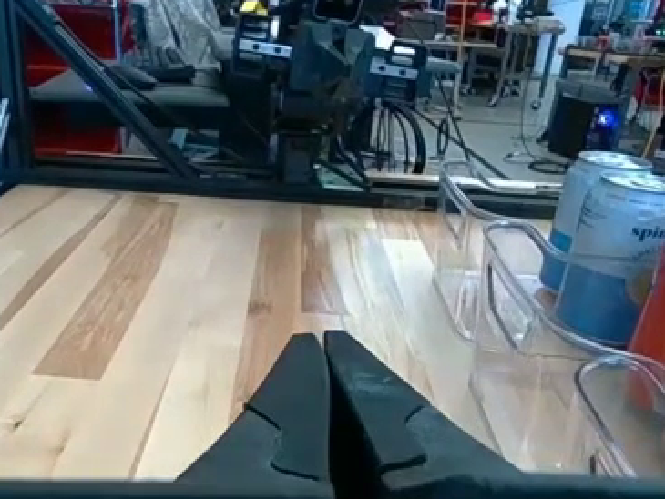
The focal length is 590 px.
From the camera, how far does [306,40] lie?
1.773 ft

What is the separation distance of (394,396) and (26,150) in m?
0.764

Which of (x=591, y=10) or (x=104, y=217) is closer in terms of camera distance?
(x=104, y=217)

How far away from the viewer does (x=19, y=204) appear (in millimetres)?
626

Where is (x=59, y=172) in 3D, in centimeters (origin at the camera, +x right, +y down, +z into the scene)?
(-35.8, -10.2, 73.5)

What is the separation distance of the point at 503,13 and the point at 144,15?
4.138m

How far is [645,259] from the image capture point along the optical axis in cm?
45.0

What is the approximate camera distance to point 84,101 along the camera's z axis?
1.012 m

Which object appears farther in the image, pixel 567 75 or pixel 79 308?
pixel 567 75

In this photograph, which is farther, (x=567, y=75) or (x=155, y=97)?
(x=567, y=75)

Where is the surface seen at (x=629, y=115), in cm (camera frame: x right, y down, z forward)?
(249.6, -114.0, 540.5)

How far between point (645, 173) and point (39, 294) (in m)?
0.489

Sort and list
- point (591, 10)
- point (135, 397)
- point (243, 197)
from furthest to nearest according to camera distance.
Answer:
point (591, 10) > point (243, 197) > point (135, 397)

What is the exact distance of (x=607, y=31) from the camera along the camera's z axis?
17.660 feet

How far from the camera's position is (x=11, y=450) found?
29.1 cm

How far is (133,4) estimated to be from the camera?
93.73 inches

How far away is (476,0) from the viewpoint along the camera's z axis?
5.654m

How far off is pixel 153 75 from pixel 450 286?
0.897m

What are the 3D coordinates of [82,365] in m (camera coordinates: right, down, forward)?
(-0.165, 0.076, 0.371)

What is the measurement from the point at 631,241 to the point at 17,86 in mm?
666

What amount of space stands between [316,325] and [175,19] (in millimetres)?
2315

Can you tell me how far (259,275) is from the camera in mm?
526

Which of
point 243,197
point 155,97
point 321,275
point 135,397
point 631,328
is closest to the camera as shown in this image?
point 135,397
